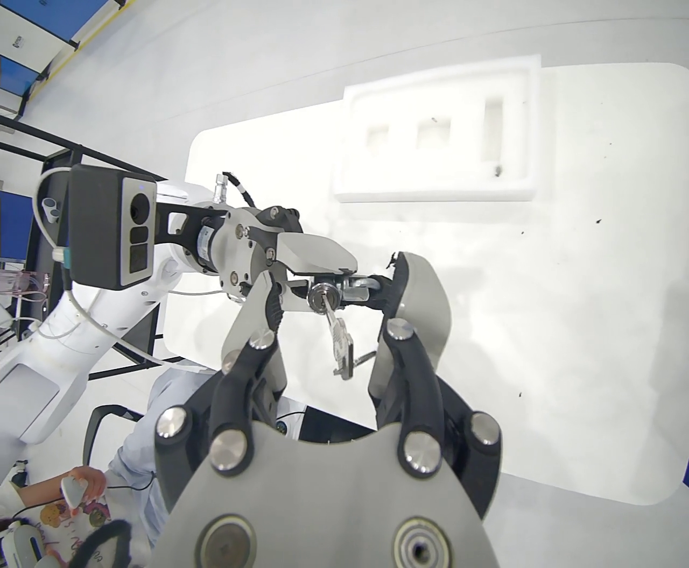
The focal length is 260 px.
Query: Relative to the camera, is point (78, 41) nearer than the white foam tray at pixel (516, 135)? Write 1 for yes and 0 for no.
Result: 0
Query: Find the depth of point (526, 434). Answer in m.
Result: Around 0.337m.
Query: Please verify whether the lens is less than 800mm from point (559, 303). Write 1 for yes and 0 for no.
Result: 1
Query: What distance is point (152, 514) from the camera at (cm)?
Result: I'd say 65.9cm.
